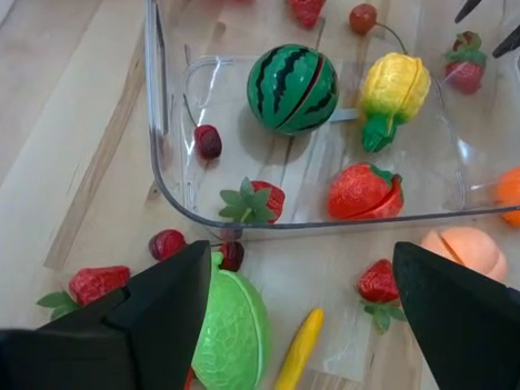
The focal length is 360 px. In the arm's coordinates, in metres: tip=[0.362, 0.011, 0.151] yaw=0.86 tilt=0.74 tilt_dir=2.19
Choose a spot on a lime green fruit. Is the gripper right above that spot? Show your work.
Lime green fruit: pixel (231, 329)
Spot straight below the gripper: (250, 292)
Offset right in the image ~ -0.011 m
Offset up in the image ~ -0.020 m
Image right, in the arm's axes = (cos(yaw), sin(yaw)) = (cos(0.86), sin(0.86)) = (0.652, 0.758)
Image up, in the arm's axes = (-sin(yaw), cos(yaw)) = (-0.758, 0.652)
Move = offset right * image right + offset up * image up = -0.011 * (0.652, 0.758) + (-0.020) * (-0.758, 0.652) = (0.008, -0.021) m
New position = tip + move = (0.362, 0.011) + (0.008, -0.021) = (0.370, -0.010) m
Distance to move = sqrt(0.008**2 + (-0.021)**2) = 0.022 m
Lined up (within 0.02 m)? 0.022 >= 0.02, so no
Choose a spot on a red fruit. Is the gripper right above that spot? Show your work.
Red fruit: pixel (365, 192)
Spot straight below the gripper: (250, 292)
Offset right in the image ~ 0.074 m
Offset up in the image ~ 0.064 m
Image right, in the arm's axes = (cos(yaw), sin(yaw)) = (cos(0.86), sin(0.86)) = (0.652, 0.758)
Image up, in the arm's axes = (-sin(yaw), cos(yaw)) = (-0.758, 0.652)
Move = offset right * image right + offset up * image up = 0.074 * (0.652, 0.758) + 0.064 * (-0.758, 0.652) = (0.000, 0.098) m
New position = tip + move = (0.362, 0.011) + (0.000, 0.098) = (0.362, 0.109) m
Distance to move = sqrt(0.000**2 + 0.098**2) = 0.098 m
Lined up (within 0.02 m)? 0.098 >= 0.02, so no
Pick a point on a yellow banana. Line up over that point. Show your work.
Yellow banana: pixel (298, 348)
Spot straight below the gripper: (250, 292)
Offset right in the image ~ 0.037 m
Offset up in the image ~ -0.032 m
Image right, in the arm's axes = (cos(yaw), sin(yaw)) = (cos(0.86), sin(0.86)) = (0.652, 0.758)
Image up, in the arm's axes = (-sin(yaw), cos(yaw)) = (-0.758, 0.652)
Move = offset right * image right + offset up * image up = 0.037 * (0.652, 0.758) + (-0.032) * (-0.758, 0.652) = (0.048, 0.007) m
New position = tip + move = (0.362, 0.011) + (0.048, 0.007) = (0.410, 0.018) m
Distance to move = sqrt(0.048**2 + 0.007**2) = 0.049 m
Lined up before the move (within 0.02 m)? 0.049 >= 0.02, so no
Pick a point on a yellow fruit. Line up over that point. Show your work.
Yellow fruit: pixel (392, 92)
Spot straight below the gripper: (250, 292)
Offset right in the image ~ 0.100 m
Offset up in the image ~ 0.141 m
Image right, in the arm's axes = (cos(yaw), sin(yaw)) = (cos(0.86), sin(0.86)) = (0.652, 0.758)
Image up, in the arm's axes = (-sin(yaw), cos(yaw)) = (-0.758, 0.652)
Move = offset right * image right + offset up * image up = 0.100 * (0.652, 0.758) + 0.141 * (-0.758, 0.652) = (-0.042, 0.168) m
New position = tip + move = (0.362, 0.011) + (-0.042, 0.168) = (0.320, 0.179) m
Distance to move = sqrt((-0.042)**2 + 0.168**2) = 0.173 m
Lined up before the move (within 0.02 m)? 0.173 >= 0.02, so no
